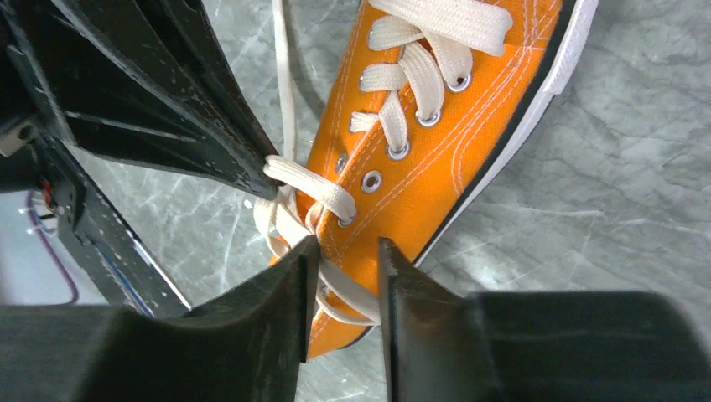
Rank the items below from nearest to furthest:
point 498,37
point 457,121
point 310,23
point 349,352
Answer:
point 498,37 < point 457,121 < point 310,23 < point 349,352

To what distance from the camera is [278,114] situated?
23.3cm

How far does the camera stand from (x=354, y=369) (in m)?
0.241

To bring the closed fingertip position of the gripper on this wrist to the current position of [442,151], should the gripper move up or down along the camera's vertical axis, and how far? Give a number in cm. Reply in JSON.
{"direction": "up", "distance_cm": 3.7}

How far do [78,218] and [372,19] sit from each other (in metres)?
0.449

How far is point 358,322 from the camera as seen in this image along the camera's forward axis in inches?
6.26

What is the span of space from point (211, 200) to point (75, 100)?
16.7 cm

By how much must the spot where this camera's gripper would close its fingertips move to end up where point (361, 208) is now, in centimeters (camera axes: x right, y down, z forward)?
(0.6, -1.5, -0.3)

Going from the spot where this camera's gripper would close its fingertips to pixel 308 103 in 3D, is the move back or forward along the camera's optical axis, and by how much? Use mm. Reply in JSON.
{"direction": "forward", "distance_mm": 70}

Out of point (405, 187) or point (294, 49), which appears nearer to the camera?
point (405, 187)

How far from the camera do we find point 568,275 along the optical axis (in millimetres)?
161

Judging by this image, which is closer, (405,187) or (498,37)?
(498,37)

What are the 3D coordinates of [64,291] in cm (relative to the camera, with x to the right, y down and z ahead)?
(-41.0, 12.6, 49.5)

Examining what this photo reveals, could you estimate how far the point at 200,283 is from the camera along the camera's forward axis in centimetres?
31.9

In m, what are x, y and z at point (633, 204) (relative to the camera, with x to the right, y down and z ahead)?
(0.108, 0.002, 0.143)

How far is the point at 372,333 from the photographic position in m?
0.226

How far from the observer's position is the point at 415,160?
0.466 ft

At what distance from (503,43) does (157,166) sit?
14.3 cm

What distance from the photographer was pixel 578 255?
15.8cm

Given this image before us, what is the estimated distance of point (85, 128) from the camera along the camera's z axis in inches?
5.40

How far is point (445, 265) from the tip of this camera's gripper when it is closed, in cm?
6.7

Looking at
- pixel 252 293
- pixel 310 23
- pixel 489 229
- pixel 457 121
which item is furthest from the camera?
pixel 310 23

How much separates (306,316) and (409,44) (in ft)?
0.323

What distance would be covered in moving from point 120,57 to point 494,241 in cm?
16.3

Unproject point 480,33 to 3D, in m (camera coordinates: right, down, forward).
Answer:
(0.035, -0.050, 0.108)

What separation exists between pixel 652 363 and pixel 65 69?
15.9 cm
